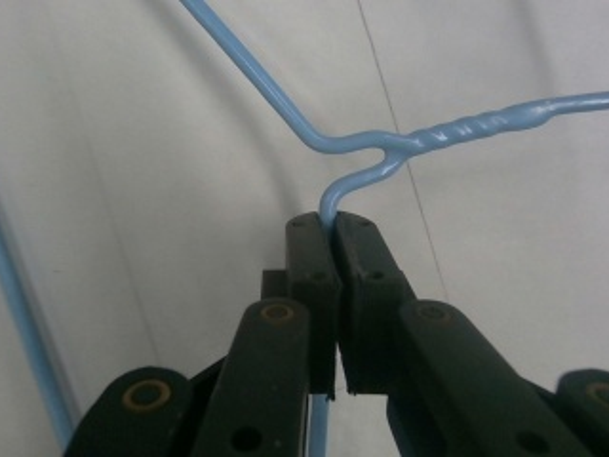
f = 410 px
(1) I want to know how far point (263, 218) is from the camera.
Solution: roughly 13 cm
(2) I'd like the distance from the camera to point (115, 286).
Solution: roughly 12 cm
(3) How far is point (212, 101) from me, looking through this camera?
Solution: roughly 12 cm
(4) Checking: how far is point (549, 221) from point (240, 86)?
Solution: roughly 11 cm
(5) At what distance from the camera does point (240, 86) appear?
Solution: roughly 12 cm
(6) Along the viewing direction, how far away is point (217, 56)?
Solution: roughly 12 cm
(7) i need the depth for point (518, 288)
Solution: roughly 14 cm
